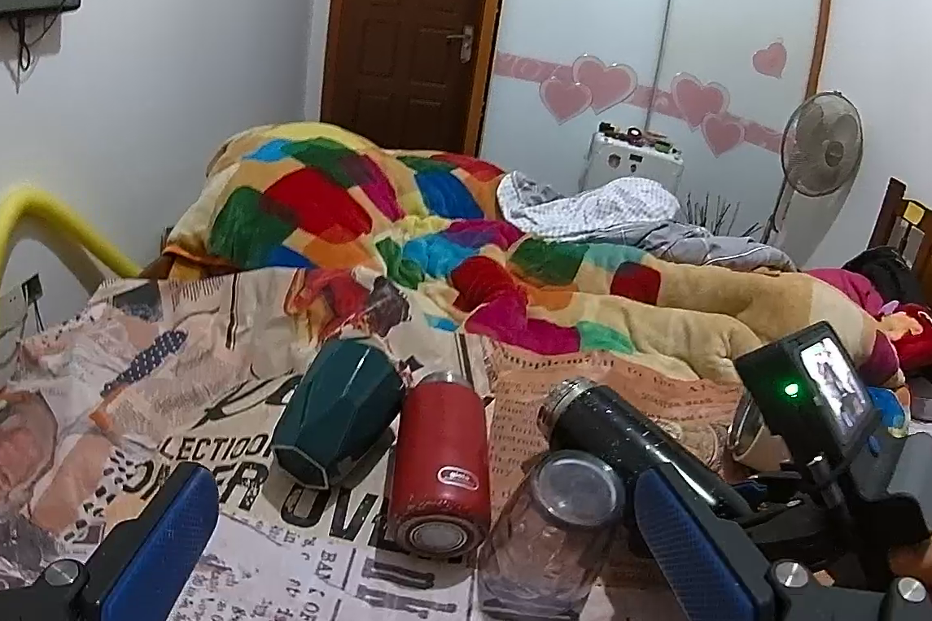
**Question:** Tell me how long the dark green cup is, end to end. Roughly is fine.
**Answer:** It's 105 millimetres long.

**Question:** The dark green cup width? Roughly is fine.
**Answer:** Maybe 64 millimetres.

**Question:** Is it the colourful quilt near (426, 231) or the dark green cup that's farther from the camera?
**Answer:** I think the colourful quilt.

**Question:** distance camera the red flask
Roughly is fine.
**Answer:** Looks like 268 millimetres.

